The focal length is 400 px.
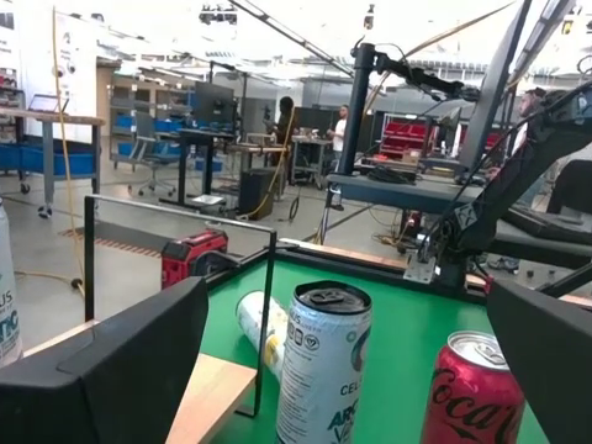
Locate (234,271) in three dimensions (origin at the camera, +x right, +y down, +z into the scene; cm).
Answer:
(-10.8, 8.9, 72.1)

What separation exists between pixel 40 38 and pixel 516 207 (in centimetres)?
488.8

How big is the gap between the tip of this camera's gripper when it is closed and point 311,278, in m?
0.66

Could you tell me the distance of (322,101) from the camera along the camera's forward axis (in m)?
5.26

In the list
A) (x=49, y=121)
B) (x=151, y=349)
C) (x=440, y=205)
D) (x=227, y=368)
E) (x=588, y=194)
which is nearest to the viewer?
(x=151, y=349)

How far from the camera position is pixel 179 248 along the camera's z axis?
2.40 m

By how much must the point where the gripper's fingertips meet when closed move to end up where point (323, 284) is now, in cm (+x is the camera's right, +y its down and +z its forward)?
(0.5, 2.4, 17.7)

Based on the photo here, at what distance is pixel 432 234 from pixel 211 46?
519.8 cm

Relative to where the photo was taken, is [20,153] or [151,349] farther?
[20,153]

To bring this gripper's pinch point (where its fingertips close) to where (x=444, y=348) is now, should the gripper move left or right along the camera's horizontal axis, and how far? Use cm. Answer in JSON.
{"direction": "right", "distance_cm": 9.4}

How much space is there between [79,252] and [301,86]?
11.002ft

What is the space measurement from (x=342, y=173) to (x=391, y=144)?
10.679 ft

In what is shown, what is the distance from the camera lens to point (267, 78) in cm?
522.5

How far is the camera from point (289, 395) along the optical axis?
0.888 ft

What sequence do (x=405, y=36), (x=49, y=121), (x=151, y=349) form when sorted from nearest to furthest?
(x=151, y=349)
(x=49, y=121)
(x=405, y=36)

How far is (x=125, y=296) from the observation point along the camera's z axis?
2.58m

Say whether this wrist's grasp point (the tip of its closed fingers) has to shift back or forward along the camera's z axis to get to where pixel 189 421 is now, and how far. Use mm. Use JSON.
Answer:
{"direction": "forward", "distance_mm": 185}

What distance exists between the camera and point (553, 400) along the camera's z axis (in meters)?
0.08

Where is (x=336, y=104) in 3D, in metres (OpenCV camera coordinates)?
(0.530, -1.540, 5.232)

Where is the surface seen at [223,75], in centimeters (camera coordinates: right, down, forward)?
(-93.9, -191.4, 529.4)

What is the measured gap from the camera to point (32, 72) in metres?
4.31

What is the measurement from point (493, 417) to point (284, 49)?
537.1 cm

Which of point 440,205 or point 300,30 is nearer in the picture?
point 440,205

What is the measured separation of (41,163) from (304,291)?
4.45 m

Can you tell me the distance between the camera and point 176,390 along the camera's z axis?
0.09 meters

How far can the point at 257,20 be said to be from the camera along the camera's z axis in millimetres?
5077

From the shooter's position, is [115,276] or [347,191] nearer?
[347,191]
